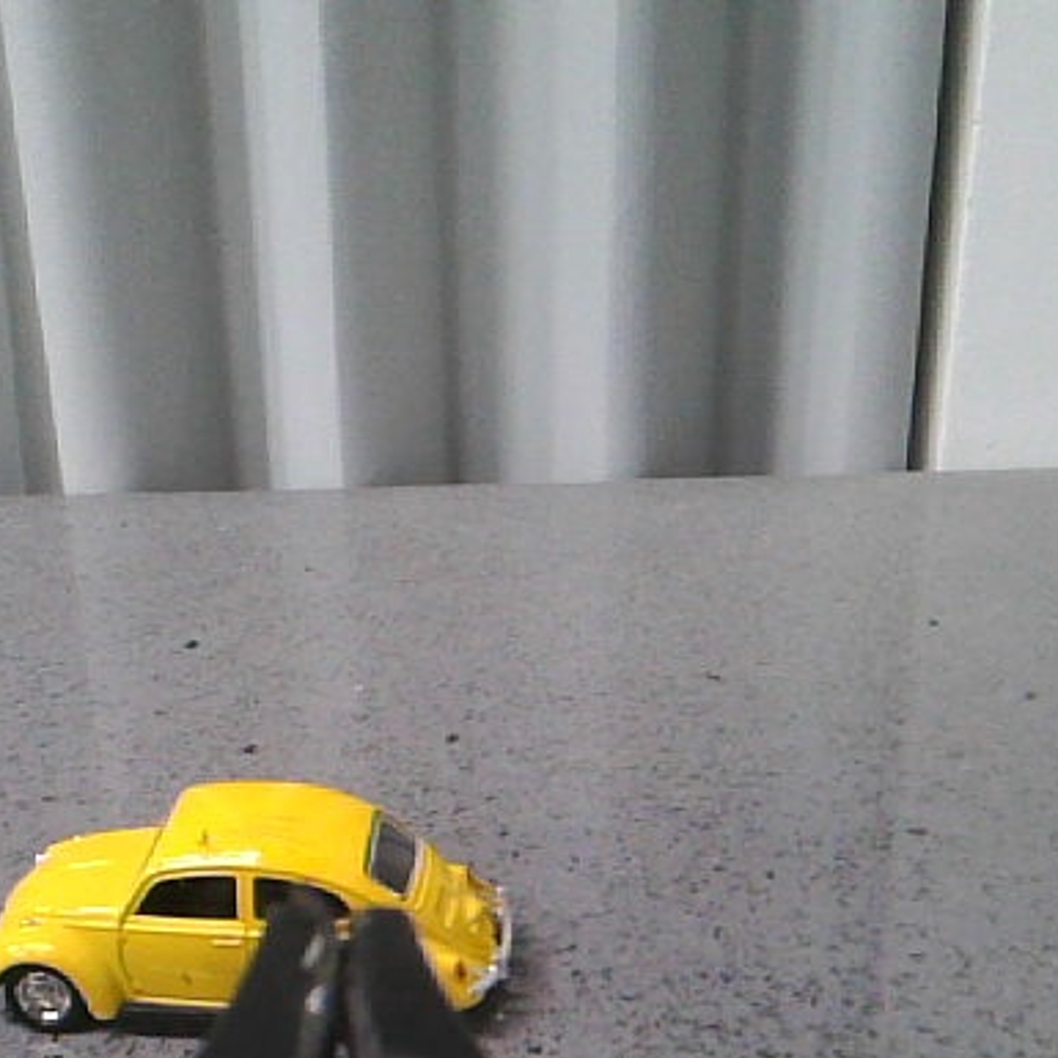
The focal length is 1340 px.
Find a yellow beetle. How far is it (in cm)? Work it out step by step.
Location: (122, 919)
Edge pixels: (0, 914), (494, 887)
Span in pixels = √((494 − 0)² + (914 − 887)²) = 495 px
Physical span ≈ 10.5 cm
Distance from the camera = focal length × physical span / span in pixels = 1340 × 10.5 / 495 = 28.4 cm
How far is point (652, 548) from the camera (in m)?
0.557
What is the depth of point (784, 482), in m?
0.640
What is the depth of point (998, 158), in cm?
59.1
